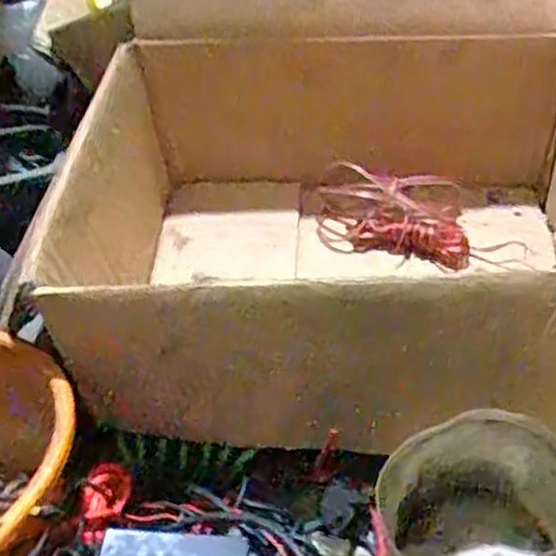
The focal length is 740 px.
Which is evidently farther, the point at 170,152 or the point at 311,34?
the point at 170,152

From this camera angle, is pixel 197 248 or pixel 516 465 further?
pixel 197 248

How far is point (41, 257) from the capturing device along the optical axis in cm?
62.3

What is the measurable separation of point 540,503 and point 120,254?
478 mm

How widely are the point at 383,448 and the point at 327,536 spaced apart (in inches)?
3.49

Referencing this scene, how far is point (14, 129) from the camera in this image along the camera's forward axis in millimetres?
929

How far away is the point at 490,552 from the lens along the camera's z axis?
60.9 cm

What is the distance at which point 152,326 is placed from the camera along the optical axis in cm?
59.4

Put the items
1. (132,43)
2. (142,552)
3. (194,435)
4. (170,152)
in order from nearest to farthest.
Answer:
(142,552), (194,435), (132,43), (170,152)

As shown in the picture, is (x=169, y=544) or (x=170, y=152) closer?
(x=169, y=544)

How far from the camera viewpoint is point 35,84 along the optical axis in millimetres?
931

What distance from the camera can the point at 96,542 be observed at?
0.60 meters

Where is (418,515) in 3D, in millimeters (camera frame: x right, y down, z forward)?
(123, 207, 636)

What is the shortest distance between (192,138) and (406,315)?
462 mm

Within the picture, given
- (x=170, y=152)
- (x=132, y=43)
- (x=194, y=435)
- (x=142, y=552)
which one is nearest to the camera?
(x=142, y=552)

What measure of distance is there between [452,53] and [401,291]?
373 millimetres

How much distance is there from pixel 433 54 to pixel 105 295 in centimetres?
47.0

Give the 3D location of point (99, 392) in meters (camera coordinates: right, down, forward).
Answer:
(-0.148, 0.096, 0.631)

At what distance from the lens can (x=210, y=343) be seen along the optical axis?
601 mm

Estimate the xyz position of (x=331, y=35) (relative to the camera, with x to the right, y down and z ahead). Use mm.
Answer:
(60, -272, 820)

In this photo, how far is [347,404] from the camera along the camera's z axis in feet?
2.04

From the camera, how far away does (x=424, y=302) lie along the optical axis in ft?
1.84

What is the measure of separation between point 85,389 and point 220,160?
40.7cm
